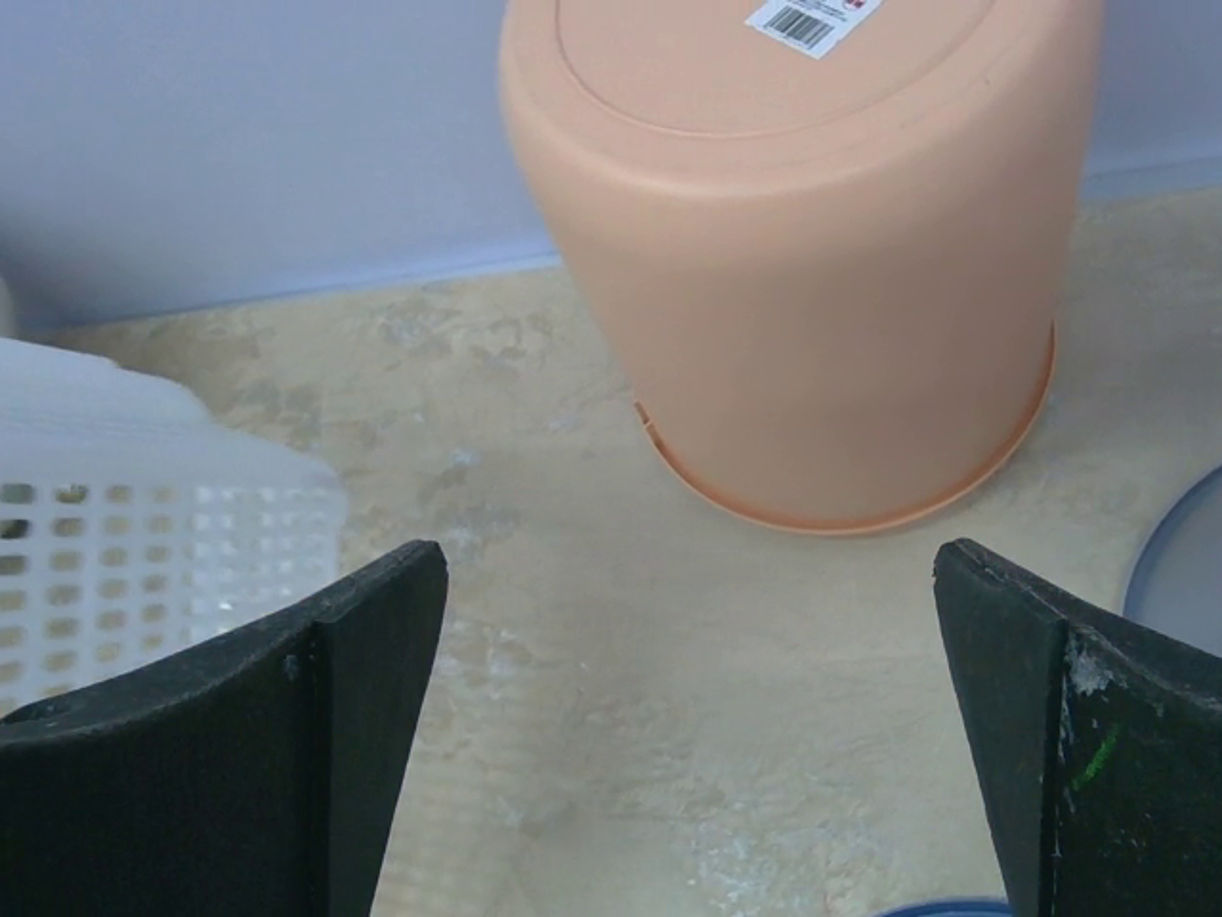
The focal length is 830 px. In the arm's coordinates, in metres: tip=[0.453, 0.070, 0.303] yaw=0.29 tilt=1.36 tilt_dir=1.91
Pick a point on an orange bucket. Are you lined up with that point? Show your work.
Orange bucket: at (810, 247)
Going straight down, the gripper lands at: (839, 757)
Error right in the image ≈ 0.023 m, after correcting for the viewing angle (in raw pixels, the point is left of the landing spot)
Error up in the image ≈ 0.115 m
Image right, in the arm's axes = (cos(yaw), sin(yaw)) = (cos(0.29), sin(0.29)) = (0.958, 0.286)
Image up, in the arm's axes = (-sin(yaw), cos(yaw)) = (-0.286, 0.958)
Move = error right × image right + error up × image up = 0.023 × (0.958, 0.286) + 0.115 × (-0.286, 0.958) = (-0.011, 0.117) m
Goal = tip + move = (0.453, 0.070) + (-0.011, 0.117) = (0.442, 0.187) m
Length of the move = √((-0.011)² + 0.117²) = 0.118 m
Lined up (within 0.02 m)? 0.118 ≥ 0.02, so no
